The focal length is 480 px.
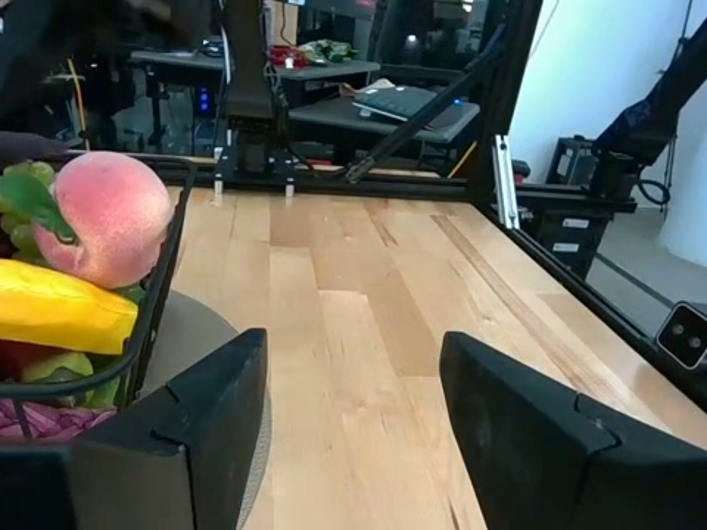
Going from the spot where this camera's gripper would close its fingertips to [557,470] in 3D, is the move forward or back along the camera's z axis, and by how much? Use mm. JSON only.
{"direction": "back", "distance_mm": 44}

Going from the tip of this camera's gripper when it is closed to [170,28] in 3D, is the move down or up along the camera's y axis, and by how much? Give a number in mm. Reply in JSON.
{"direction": "up", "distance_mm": 137}

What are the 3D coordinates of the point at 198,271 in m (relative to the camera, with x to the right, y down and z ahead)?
(-0.170, 0.007, 0.509)

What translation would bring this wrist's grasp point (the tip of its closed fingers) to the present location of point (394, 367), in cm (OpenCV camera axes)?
(3.2, 6.5, 28.7)

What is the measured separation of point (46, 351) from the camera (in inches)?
9.02

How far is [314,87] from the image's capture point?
1.510m

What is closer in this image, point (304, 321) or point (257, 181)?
point (304, 321)

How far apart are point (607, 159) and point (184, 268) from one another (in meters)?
0.632

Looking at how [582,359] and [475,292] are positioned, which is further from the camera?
[475,292]

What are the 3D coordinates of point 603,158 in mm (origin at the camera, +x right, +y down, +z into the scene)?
(374, -161, 750)

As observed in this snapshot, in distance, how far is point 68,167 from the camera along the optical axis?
251 millimetres

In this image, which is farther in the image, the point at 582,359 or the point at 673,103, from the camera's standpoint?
the point at 673,103

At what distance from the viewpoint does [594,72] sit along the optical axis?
1742mm

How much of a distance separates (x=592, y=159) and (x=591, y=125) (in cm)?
116.4

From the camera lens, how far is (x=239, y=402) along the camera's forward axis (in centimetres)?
7.9

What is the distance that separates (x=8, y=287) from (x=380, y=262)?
1.397ft

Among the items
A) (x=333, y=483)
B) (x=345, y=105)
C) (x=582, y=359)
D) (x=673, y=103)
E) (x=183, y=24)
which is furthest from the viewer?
(x=345, y=105)

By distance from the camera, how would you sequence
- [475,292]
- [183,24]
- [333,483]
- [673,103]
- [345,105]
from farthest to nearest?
[345,105], [673,103], [475,292], [333,483], [183,24]

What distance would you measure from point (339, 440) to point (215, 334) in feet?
0.504

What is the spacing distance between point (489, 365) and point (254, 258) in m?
0.491

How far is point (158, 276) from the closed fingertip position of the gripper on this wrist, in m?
0.170

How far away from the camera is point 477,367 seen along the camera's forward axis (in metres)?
0.087

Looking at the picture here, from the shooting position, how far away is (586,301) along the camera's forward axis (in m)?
0.547

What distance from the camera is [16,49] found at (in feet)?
0.729

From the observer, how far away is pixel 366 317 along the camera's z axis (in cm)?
46.5

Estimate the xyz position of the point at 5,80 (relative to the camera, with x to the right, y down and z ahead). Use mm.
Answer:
(-177, -94, 226)

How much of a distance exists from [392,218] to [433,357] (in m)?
0.352
